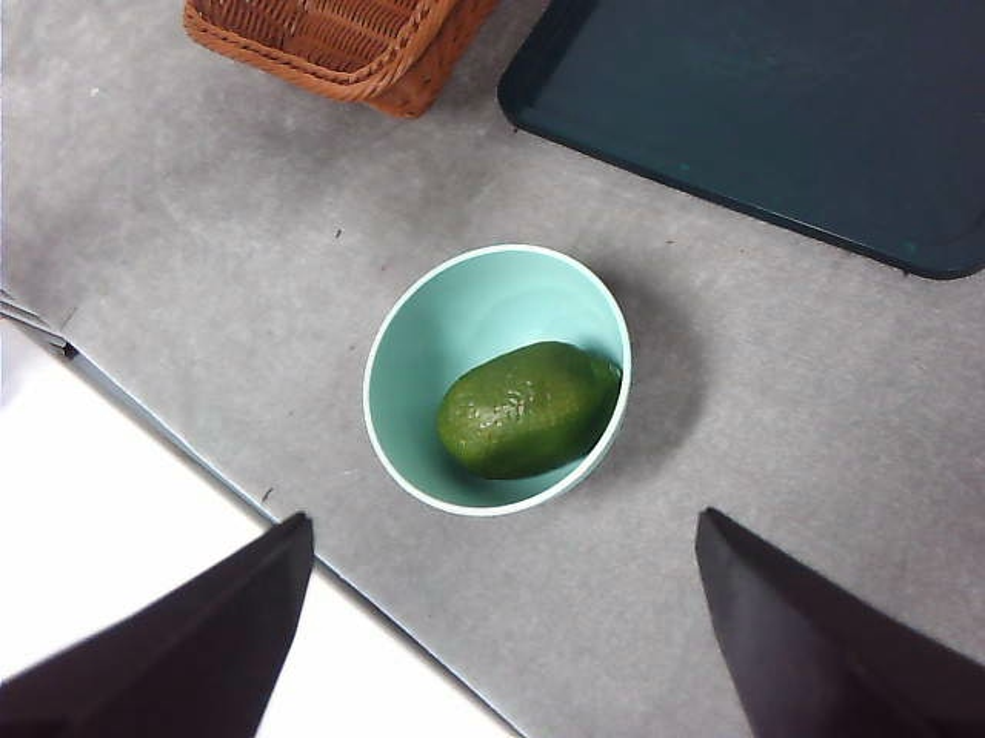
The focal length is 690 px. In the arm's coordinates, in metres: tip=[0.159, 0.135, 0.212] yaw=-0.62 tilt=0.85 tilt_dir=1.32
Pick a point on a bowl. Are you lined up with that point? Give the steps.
Bowl: pixel (447, 331)
Where the gripper would land, going straight down: (682, 611)
Gap right in the picture ≈ -0.095 m
Gap up in the picture ≈ 0.128 m
Picture right, in the arm's axes = (cos(yaw), sin(yaw)) = (cos(-0.62), sin(-0.62)) = (0.814, -0.581)
Picture up, in the arm's axes = (-sin(yaw), cos(yaw)) = (0.581, 0.814)
Move = gap right · picture right + gap up · picture up = -0.095 · (0.814, -0.581) + 0.128 · (0.581, 0.814) = (-0.003, 0.159) m
Goal = tip + move = (0.159, 0.135) + (-0.003, 0.159) = (0.156, 0.294) m
Distance to move = √((-0.003)² + 0.159²) = 0.159 m
Lined up (within 0.02 m)? 0.159 ≥ 0.02, so no
